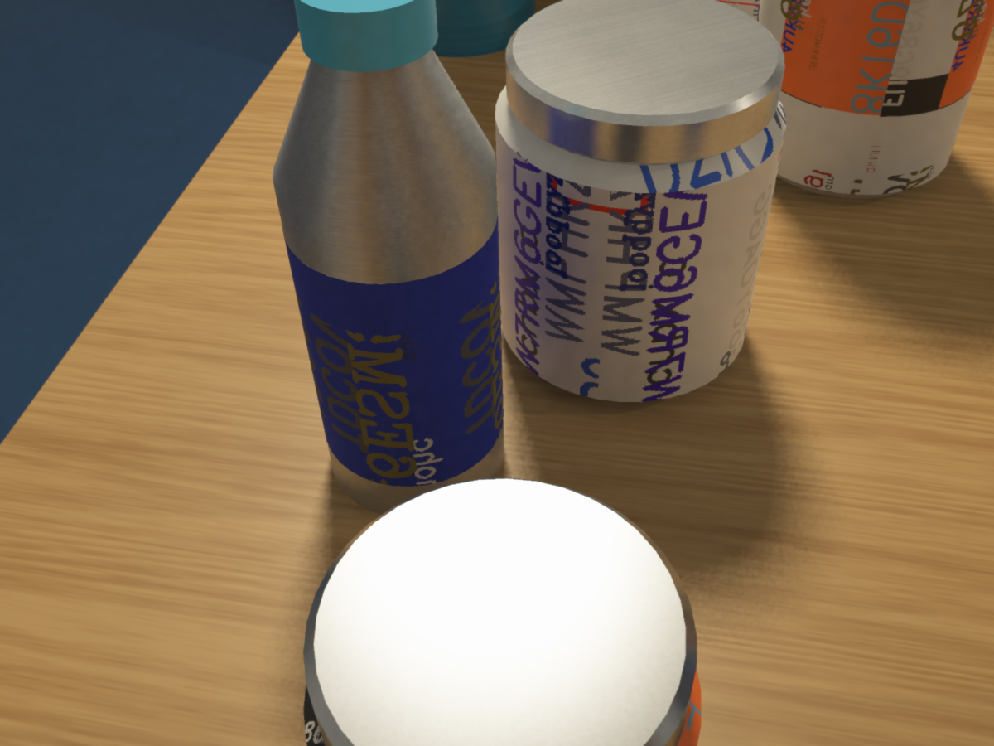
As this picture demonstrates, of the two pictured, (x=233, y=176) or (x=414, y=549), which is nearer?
(x=414, y=549)

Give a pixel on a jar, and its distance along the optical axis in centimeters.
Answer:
(634,191), 27.3 centimeters

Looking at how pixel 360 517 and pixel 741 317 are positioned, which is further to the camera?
pixel 741 317

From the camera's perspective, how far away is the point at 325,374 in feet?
0.90

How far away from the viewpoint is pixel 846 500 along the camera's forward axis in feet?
1.00

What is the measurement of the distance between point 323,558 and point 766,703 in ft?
0.41

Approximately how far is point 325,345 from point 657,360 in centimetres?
10.6

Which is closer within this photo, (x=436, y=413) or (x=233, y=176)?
(x=436, y=413)

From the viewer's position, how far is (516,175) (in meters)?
0.29

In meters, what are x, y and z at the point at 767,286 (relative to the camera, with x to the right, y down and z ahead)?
(0.098, -0.032, 0.377)

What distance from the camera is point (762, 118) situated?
0.28 m

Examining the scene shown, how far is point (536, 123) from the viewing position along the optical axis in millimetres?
279

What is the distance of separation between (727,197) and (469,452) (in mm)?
100

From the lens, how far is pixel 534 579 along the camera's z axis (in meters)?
0.17

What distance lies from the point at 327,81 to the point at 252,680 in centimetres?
15.2

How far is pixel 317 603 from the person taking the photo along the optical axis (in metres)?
0.17

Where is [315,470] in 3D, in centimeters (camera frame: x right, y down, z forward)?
(-5.6, 3.0, 31.9)

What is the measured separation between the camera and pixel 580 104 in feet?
0.88
